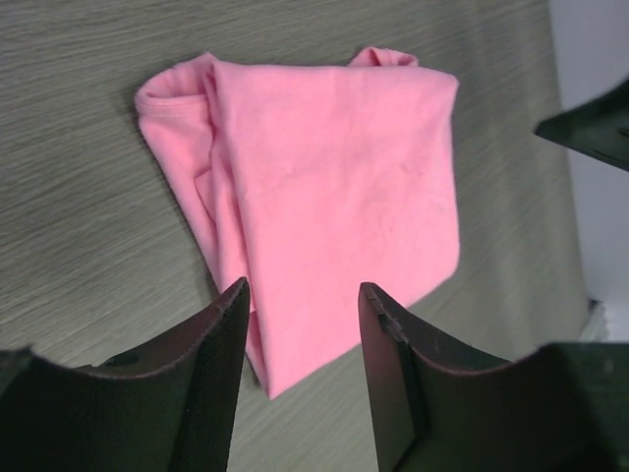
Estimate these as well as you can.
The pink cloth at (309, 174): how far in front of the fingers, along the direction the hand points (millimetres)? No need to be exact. 124
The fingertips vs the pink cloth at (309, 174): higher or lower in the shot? lower
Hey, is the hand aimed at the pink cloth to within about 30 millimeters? nope
